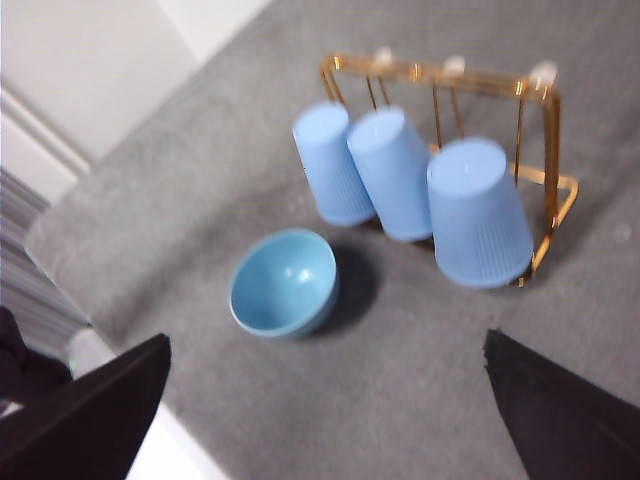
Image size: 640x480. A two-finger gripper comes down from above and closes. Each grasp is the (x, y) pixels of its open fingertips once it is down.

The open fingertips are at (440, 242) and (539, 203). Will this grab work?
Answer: No

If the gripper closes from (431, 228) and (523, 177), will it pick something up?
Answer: Yes

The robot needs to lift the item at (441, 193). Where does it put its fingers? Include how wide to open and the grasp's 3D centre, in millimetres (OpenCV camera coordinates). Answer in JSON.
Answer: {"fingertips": [[420, 216], [532, 189]], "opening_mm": 83, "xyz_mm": [112, -27, 347]}

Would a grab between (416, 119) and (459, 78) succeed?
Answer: Yes

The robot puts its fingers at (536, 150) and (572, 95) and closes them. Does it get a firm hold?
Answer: No

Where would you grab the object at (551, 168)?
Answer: [[407, 110], [427, 85]]

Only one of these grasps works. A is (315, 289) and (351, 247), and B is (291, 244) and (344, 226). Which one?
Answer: A

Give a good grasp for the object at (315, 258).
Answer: [[296, 300], [332, 238]]

